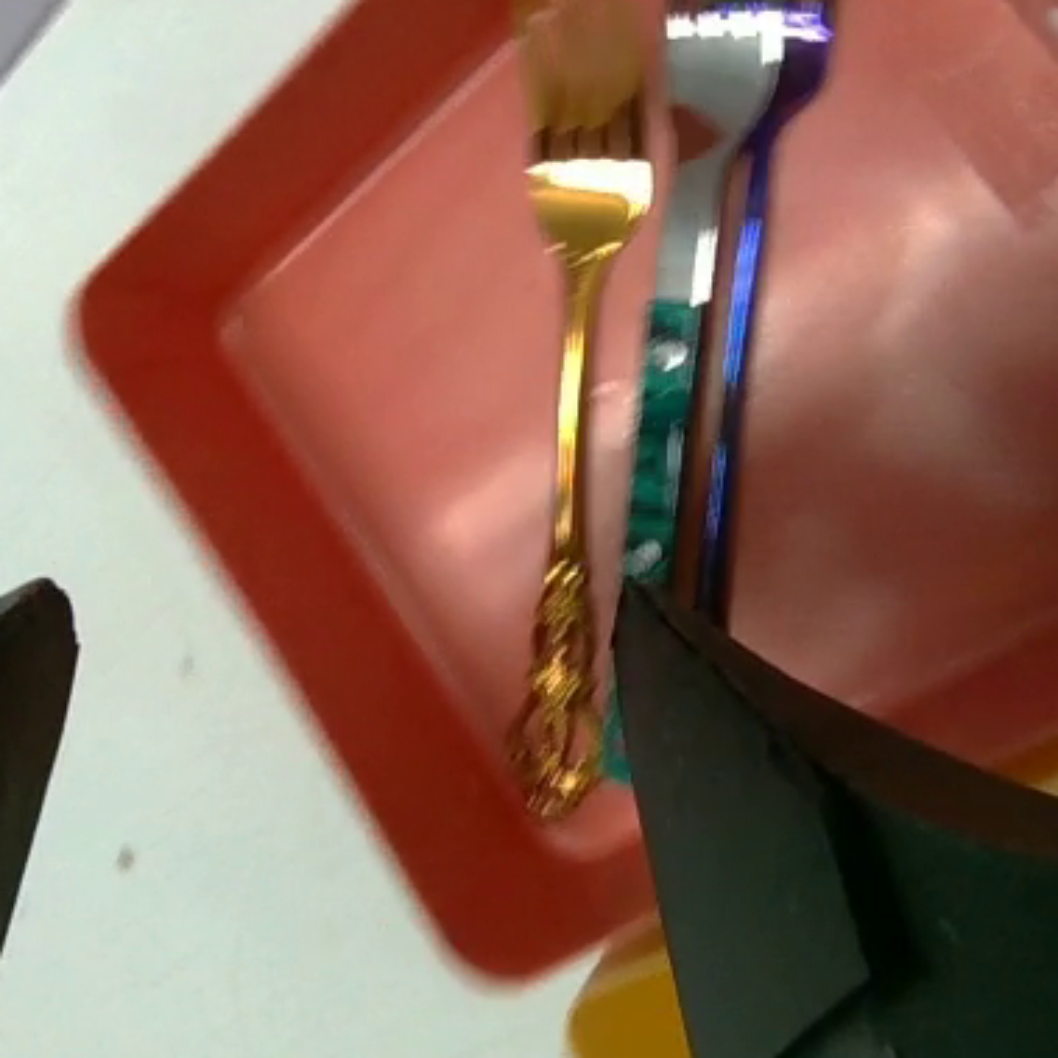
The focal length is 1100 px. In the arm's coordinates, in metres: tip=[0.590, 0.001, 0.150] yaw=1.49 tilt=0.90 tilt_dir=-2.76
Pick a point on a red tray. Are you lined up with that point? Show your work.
Red tray: pixel (1011, 487)
Going straight down, the gripper lands at: (624, 507)
Error right in the image ≈ 0.081 m
Error up in the image ≈ 0.010 m
Image right, in the arm's axes = (cos(yaw), sin(yaw)) = (cos(1.49), sin(1.49)) = (0.081, 0.997)
Image up, in the arm's axes = (-sin(yaw), cos(yaw)) = (-0.997, 0.081)
Move = error right · image right + error up · image up = 0.081 · (0.081, 0.997) + 0.010 · (-0.997, 0.081) = (-0.003, 0.082) m
New position = tip + move = (0.590, 0.001) + (-0.003, 0.082) = (0.587, 0.083) m
Distance to move = √((-0.003)² + 0.082²) = 0.082 m
Lined up (within 0.02 m)? 0.082 ≥ 0.02, so no
